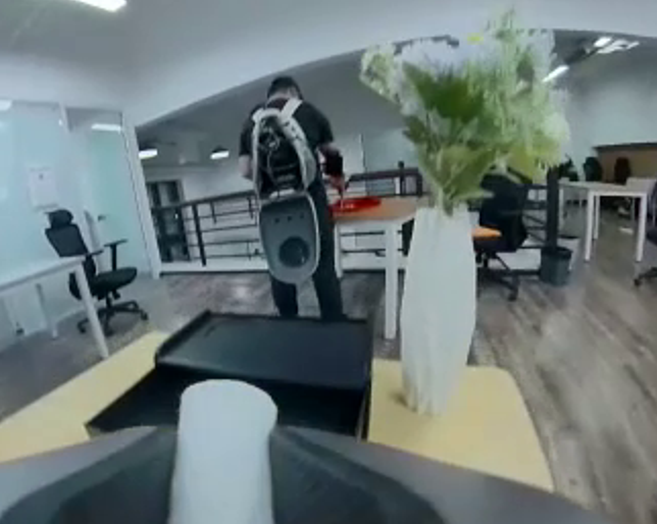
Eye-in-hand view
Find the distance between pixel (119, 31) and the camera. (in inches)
Somewhere near 108 inches.
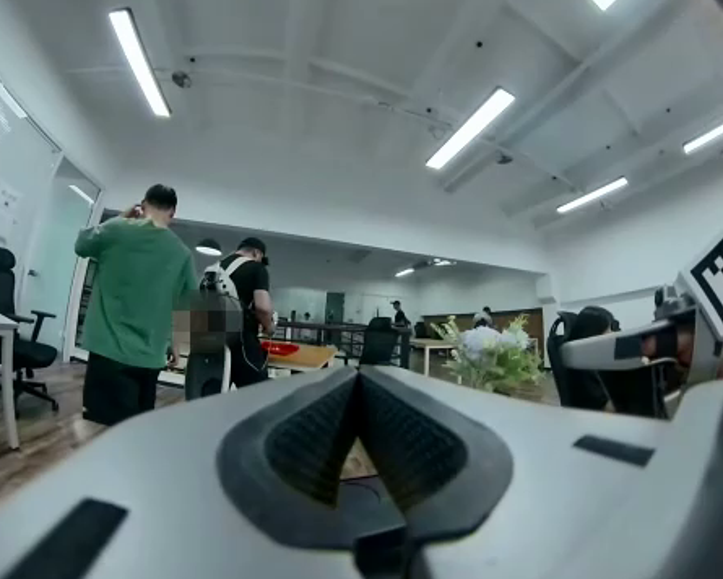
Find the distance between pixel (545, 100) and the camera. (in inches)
Somewhere near 72 inches.
